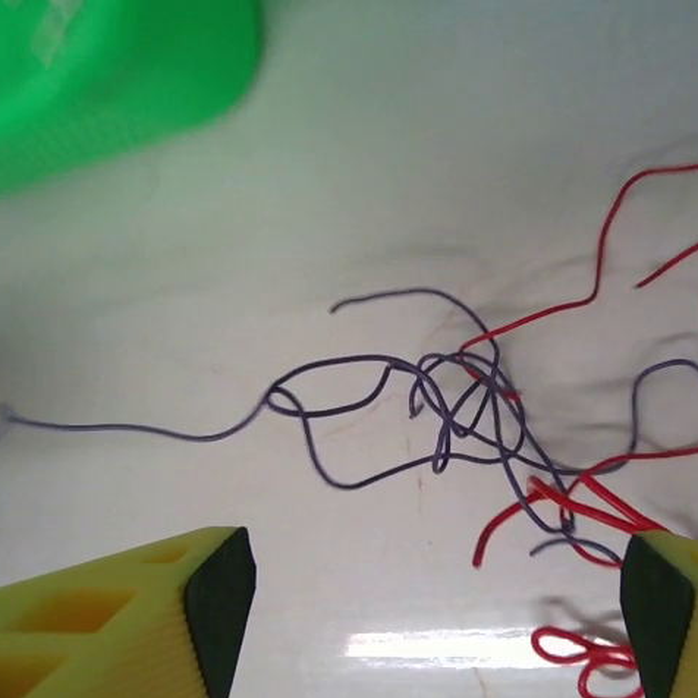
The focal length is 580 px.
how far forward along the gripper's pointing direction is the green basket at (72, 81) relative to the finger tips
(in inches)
4.1 in

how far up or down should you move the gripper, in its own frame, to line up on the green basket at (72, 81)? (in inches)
up: 2.7 in

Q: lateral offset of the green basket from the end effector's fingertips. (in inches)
left: 4.0 in

